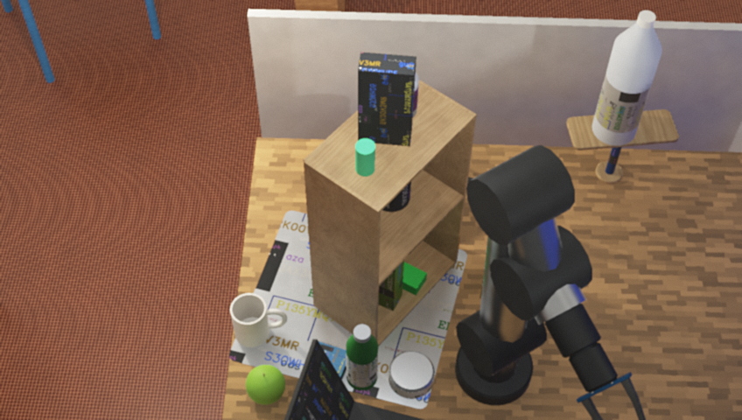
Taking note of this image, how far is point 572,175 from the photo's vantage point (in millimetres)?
2283

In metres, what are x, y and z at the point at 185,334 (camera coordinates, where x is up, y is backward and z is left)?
(-0.342, -2.941, 0.511)

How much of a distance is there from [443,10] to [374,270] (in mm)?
2051

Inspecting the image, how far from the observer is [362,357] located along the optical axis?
1.884m

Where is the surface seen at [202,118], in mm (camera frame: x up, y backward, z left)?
(290, -3397, 534)

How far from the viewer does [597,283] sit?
212.4 cm

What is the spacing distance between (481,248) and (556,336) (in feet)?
1.760

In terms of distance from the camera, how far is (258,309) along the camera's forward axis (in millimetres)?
2037

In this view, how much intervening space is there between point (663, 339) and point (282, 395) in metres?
0.735

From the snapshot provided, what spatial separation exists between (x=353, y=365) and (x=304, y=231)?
0.380 m

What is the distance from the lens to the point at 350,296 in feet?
6.379

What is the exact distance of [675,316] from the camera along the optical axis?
208.2 centimetres

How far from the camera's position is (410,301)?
6.856 ft

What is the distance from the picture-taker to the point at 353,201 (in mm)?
1698

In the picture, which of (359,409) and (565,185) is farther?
(359,409)

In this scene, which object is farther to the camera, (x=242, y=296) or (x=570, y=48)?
(x=570, y=48)

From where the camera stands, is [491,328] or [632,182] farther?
[632,182]

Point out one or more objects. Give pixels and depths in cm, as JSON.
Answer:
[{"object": "box", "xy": [386, 98], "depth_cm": 165.4}, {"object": "bottle", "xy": [361, 359], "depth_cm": 188.6}]
